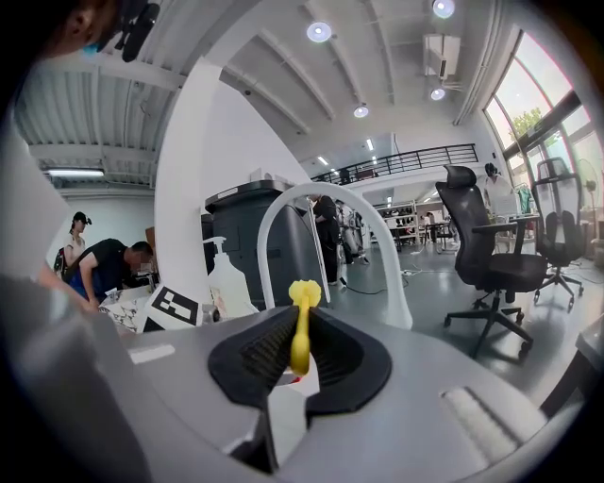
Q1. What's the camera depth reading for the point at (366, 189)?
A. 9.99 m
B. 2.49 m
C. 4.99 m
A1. C

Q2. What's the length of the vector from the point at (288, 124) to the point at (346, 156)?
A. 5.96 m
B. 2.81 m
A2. B

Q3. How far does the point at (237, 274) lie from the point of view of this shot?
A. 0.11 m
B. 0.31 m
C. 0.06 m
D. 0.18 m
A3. B

